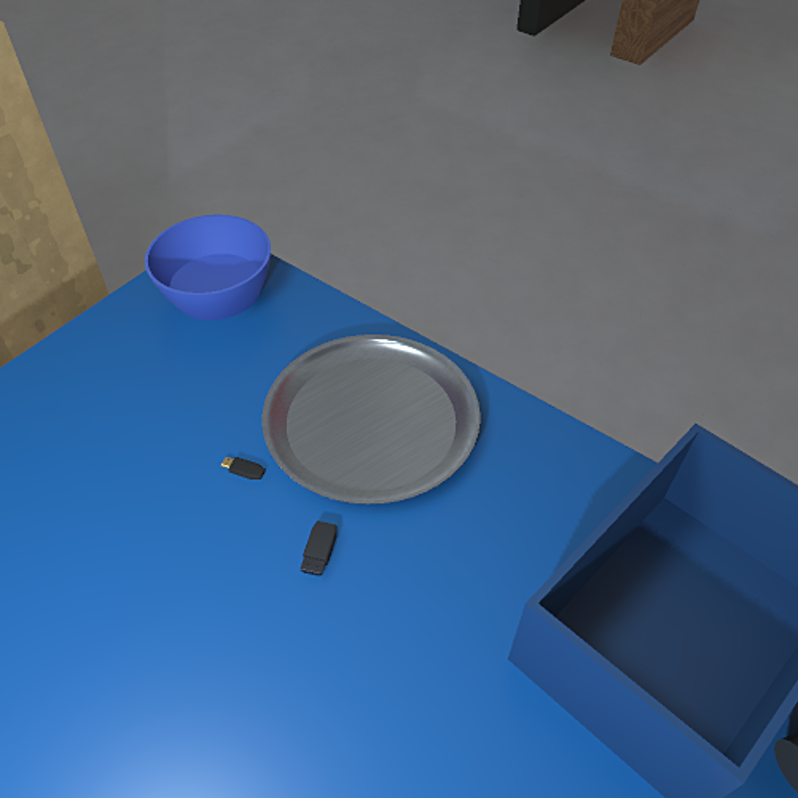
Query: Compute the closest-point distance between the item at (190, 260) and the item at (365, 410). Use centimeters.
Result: ~7.3 centimetres
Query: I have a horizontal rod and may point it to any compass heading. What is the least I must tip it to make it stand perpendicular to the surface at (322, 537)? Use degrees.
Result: ~89 deg
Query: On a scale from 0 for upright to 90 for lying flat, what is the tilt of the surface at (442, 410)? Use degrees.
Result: ~90 deg
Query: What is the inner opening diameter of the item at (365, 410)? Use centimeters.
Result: ~15.1 centimetres
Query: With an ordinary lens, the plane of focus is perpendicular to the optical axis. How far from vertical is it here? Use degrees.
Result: ~50 deg
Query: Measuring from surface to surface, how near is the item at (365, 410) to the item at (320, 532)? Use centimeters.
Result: ~1.6 centimetres
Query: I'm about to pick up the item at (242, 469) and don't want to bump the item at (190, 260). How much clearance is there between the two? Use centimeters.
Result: ~13.5 centimetres
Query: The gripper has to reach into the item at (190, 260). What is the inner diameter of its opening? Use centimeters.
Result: ~9.7 centimetres
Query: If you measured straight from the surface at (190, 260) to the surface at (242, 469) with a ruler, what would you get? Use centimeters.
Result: ~23.1 centimetres
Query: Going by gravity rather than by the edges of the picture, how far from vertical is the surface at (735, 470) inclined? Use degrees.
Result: ~0 deg
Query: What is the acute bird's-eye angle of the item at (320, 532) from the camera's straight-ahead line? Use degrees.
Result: ~13 deg
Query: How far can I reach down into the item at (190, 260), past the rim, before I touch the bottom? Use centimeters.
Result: ~3.2 centimetres
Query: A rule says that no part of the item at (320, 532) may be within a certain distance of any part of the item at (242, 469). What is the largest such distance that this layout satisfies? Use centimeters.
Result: ~5.5 centimetres
